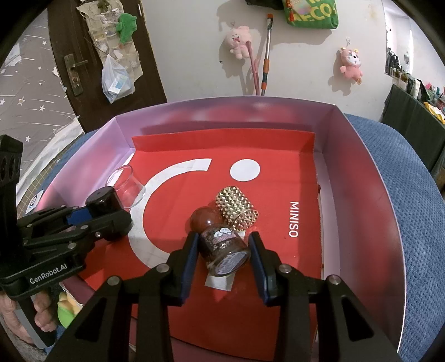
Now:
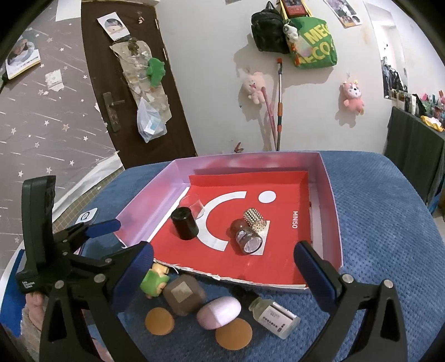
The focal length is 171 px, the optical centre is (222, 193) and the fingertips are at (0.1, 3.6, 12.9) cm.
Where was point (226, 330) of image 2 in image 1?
out of view
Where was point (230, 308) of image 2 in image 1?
out of view
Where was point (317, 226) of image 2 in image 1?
[329, 229]
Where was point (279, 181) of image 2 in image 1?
[266, 144]
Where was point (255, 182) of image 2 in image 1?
[228, 144]
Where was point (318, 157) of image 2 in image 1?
[334, 112]
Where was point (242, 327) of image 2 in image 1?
out of view
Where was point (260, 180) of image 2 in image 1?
[237, 142]
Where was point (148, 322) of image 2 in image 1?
out of view
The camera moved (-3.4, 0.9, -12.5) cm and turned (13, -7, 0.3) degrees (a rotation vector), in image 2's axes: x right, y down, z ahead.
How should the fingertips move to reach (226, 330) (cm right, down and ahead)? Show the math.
Match in image 1: out of view, so can't triangulate
Depth by eye ~ 13.2 cm
Right of the camera ~ 0.4 cm
Down from the camera ~ 13.8 cm
Offset = (right, down, depth) - fingertips = (0.4, 13.8, 13.2) - (0.1, 3.6, 12.9) = (0.3, 10.2, 0.3) cm
Between the fingers? no
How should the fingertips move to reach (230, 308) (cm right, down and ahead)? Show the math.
Match in image 1: out of view, so can't triangulate
Depth by eye ~ 13.3 cm
Right of the camera ~ 0.8 cm
Down from the camera ~ 10.8 cm
Offset = (right, down, depth) - fingertips = (0.8, 10.8, 13.3) - (0.1, 3.6, 12.9) = (0.7, 7.2, 0.4) cm
Between the fingers? no
